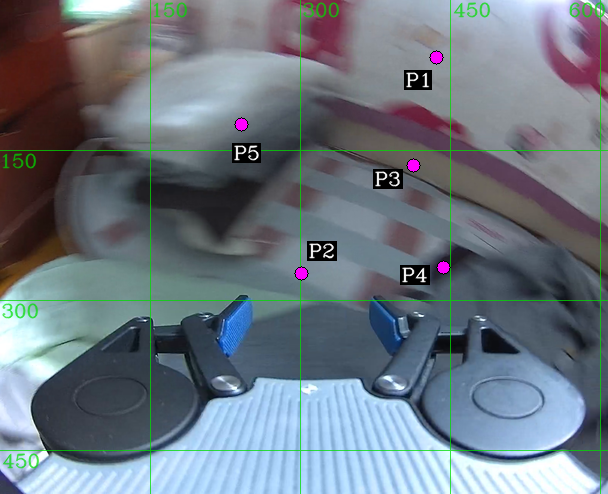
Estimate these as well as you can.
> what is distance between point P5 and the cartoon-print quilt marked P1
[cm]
Somewhere around 41.7 cm.
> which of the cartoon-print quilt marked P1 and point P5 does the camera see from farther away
My answer is the cartoon-print quilt marked P1.
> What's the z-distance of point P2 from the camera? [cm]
43.3 cm, roughly.
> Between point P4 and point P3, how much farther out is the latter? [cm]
That's about 14.4 cm.
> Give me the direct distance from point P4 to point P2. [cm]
24.7 cm
